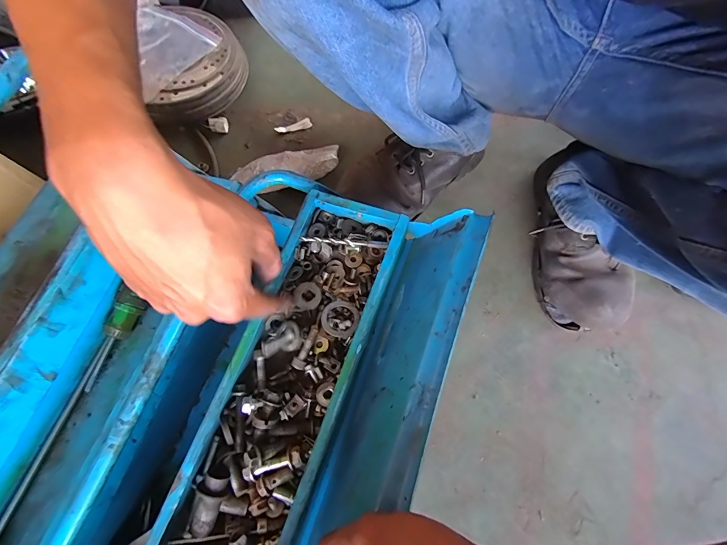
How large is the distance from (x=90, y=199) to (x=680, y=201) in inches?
14.99

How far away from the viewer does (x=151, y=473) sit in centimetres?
42.5

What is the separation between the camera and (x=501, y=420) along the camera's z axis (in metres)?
0.454

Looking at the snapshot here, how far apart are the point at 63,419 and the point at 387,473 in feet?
1.136

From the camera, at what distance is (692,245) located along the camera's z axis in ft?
0.813

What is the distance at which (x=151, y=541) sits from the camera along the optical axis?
24.8cm

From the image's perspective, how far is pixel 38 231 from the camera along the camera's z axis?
1.162ft

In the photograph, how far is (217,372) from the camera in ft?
1.579

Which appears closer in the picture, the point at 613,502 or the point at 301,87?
the point at 613,502

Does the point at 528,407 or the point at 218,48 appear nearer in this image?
the point at 528,407

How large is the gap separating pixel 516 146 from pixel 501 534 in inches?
20.98

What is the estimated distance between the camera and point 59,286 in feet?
1.037

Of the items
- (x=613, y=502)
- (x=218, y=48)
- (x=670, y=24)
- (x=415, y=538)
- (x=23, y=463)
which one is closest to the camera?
(x=415, y=538)

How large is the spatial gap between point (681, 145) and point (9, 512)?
0.655 metres

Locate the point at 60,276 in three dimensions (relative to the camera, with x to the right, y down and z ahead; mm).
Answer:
(-265, 4, 314)

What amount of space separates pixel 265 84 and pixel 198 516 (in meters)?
0.644

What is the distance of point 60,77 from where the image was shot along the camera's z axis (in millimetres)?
168

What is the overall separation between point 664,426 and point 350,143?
0.591 meters

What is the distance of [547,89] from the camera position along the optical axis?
1.241 feet

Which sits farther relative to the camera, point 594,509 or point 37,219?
point 594,509

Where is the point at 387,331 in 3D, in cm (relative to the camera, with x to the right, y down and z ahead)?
(2.2, 5.3, 32.3)

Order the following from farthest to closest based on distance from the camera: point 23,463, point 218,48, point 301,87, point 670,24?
point 301,87
point 218,48
point 23,463
point 670,24

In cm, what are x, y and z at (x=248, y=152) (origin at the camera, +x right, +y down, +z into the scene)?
(-18.9, -19.8, 59.2)
